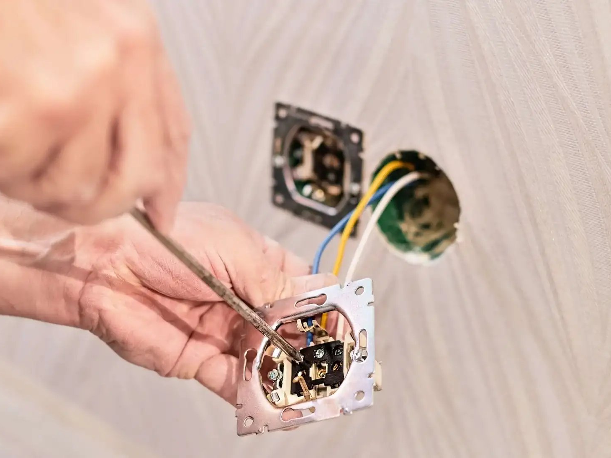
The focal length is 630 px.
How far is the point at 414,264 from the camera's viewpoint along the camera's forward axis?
588 mm

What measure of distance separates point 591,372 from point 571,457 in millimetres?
94

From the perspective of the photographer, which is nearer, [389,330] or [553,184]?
[553,184]

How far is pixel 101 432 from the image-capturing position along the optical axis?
3.45 feet

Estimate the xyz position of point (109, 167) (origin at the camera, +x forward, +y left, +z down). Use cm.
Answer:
(32, 10, -3)

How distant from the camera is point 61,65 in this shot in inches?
11.4

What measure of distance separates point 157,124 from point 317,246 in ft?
1.16

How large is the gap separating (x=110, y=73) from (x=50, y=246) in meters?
0.32

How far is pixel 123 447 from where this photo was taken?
1019mm

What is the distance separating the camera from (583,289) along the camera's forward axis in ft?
1.59

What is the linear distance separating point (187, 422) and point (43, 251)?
432 mm

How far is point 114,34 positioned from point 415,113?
0.98ft

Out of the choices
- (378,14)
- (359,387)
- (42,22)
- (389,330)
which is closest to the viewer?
(42,22)

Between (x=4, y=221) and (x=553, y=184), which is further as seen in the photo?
(x=4, y=221)

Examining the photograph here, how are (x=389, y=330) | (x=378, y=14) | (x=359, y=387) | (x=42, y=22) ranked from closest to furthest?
(x=42, y=22)
(x=359, y=387)
(x=378, y=14)
(x=389, y=330)

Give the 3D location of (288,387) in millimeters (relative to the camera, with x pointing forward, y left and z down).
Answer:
(504, 14, 127)

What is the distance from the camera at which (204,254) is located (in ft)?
1.76

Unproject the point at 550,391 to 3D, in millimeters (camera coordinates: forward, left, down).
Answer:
(532, -205, 136)

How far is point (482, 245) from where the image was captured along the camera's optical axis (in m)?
0.53

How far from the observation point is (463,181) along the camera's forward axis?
20.8 inches

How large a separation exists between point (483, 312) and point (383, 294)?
11 cm

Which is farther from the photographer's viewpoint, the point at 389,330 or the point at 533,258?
the point at 389,330

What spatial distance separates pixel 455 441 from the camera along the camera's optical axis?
0.62m
